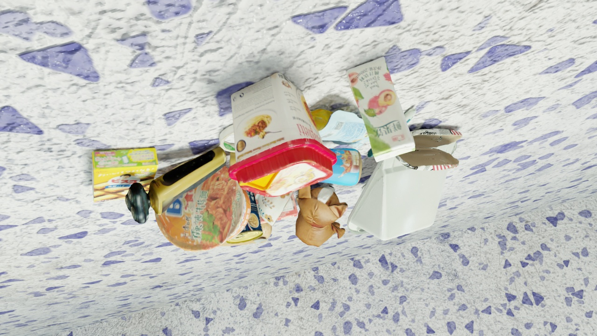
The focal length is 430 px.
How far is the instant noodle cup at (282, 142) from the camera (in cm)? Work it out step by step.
Endpoints: (278, 72), (278, 196)
True span: about 15.6 cm
Span in pixels = 196 - 72 = 124 px
Depth = focal length * true span / span in pixels = 430 * 15.6 / 124 = 54.1 cm
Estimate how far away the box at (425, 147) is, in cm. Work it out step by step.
Endpoints: (396, 157), (459, 162)
True span: about 12.3 cm
Span in pixels = sqrt((459 - 396)^2 + (162 - 157)^2) = 63 px
Depth = focal length * true span / span in pixels = 430 * 12.3 / 63 = 84.0 cm
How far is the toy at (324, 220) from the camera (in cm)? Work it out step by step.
Endpoints: (319, 187), (319, 246)
True span: about 14.2 cm
Span in pixels = 246 - 187 = 59 px
Depth = focal length * true span / span in pixels = 430 * 14.2 / 59 = 103.5 cm
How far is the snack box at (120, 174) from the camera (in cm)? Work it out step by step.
Endpoints: (92, 167), (158, 167)
True span: about 10.1 cm
Span in pixels = 158 - 92 = 66 px
Depth = focal length * true span / span in pixels = 430 * 10.1 / 66 = 65.8 cm
